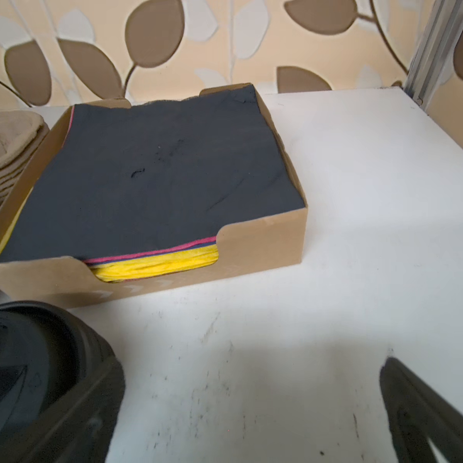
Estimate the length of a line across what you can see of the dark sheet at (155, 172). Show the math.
True size ≈ 20.2 cm
Opposite edges: (33, 188), (281, 157)
Size in pixels = √((281 − 33)² + (188 − 157)²) = 250 px
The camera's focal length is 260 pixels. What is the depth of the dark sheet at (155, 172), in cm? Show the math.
Depth = focal length × true size ÷ size in pixels = 260 × 20.2 ÷ 250 = 21.0 cm
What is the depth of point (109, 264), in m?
0.164
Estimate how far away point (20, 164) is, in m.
0.216
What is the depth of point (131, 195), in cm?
19.8
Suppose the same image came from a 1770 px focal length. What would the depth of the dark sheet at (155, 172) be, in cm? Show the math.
Depth = focal length × true size ÷ size in pixels = 1770 × 20.2 ÷ 250 = 143.0 cm
